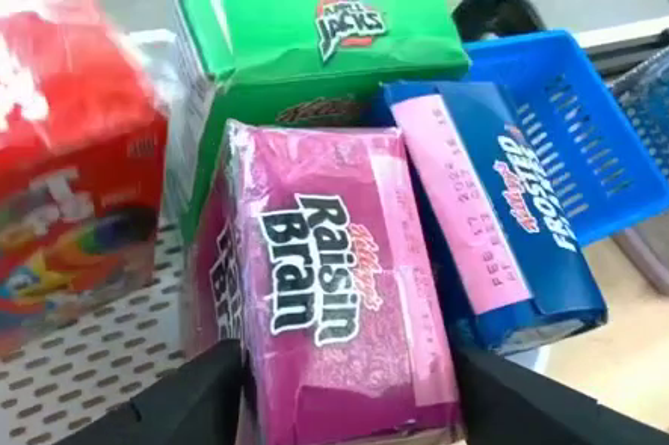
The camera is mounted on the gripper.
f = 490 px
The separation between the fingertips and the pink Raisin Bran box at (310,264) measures 0.027 m.
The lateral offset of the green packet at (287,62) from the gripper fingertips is 0.014 m to the left.
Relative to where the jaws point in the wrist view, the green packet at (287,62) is 0.063 m up.
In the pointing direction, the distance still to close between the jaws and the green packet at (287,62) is 0.026 m.
